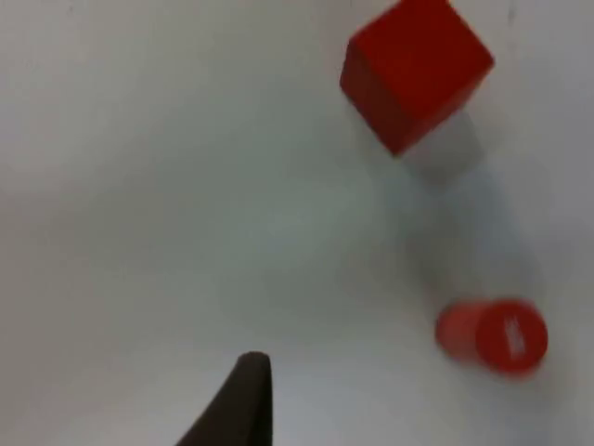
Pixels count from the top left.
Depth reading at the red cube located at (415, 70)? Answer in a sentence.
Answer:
The z-distance from the camera to the red cube located at (415, 70) is 23.5 centimetres.
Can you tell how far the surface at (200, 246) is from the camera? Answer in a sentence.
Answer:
The surface at (200, 246) appears at a camera distance of 28.1 centimetres.
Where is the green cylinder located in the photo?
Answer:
The cylinder is red, not green; it is at the lower right.
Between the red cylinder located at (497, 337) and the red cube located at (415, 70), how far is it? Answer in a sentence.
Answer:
The actual distance between the red cube located at (415, 70) and the red cylinder located at (497, 337) is close to 11.2 centimetres.
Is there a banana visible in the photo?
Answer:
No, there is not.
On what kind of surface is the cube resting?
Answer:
The cube is resting on a pale, smooth surface.
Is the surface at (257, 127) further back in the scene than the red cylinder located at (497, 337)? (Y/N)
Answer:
Y
